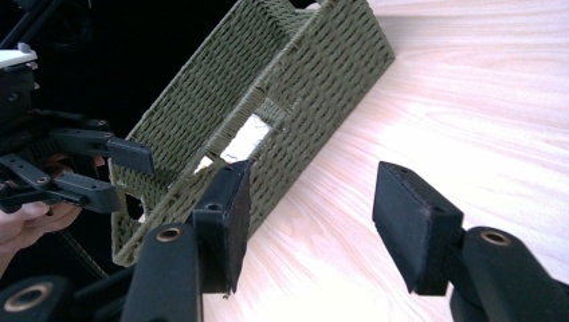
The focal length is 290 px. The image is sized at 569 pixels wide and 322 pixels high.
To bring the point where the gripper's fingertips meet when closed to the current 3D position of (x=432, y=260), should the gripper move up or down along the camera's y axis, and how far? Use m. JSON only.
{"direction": "down", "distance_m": 0.018}

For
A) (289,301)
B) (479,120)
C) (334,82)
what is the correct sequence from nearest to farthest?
(479,120), (289,301), (334,82)

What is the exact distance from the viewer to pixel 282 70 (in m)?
0.299

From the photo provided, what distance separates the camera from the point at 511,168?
225 mm

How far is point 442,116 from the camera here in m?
0.286

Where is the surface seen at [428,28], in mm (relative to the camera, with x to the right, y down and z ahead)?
(178, -163, 357)

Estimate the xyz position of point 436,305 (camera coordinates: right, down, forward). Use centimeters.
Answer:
(11.1, 10.5, 21.1)

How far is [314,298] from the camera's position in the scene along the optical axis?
0.888ft

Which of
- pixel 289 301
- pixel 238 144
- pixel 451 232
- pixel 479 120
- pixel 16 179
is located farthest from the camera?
pixel 238 144

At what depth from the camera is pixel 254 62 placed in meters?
0.542

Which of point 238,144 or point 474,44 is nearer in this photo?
point 474,44

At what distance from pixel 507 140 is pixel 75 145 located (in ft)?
1.189

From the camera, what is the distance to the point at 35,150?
0.240 m

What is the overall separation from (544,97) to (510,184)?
8.2 centimetres

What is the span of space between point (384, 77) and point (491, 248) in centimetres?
33.5

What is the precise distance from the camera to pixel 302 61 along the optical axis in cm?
30.7

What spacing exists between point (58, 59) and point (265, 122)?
2.581 feet

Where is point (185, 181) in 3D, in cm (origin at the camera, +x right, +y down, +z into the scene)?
(-9.9, 2.1, 29.3)

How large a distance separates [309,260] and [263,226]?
85 mm

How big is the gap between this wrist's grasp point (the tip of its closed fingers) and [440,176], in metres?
0.194

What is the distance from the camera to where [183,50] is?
3.315 feet

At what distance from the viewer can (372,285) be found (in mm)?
246

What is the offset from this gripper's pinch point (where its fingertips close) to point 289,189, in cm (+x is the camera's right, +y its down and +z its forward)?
(-0.2, 2.9, 25.1)

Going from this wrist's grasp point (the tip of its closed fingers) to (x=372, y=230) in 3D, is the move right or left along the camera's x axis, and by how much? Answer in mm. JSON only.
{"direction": "right", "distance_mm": 73}

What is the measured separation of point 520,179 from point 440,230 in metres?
0.206

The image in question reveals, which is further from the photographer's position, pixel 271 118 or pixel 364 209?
pixel 271 118
